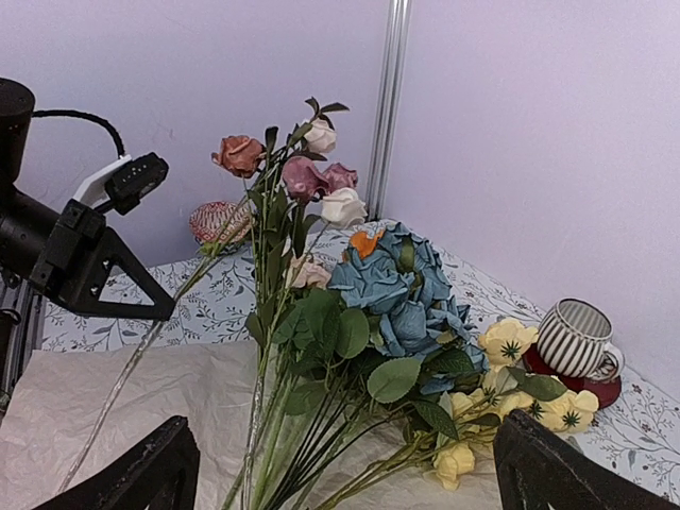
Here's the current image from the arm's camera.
Suppose a toy car drives from the paper near column 199, row 383 straight to the photo's right side. Does it have to cross the middle of the photo?
Yes.

Which side edge of the image, left or right, would the mug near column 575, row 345 reach first if pushed sideways along the shortest route out?
Right.

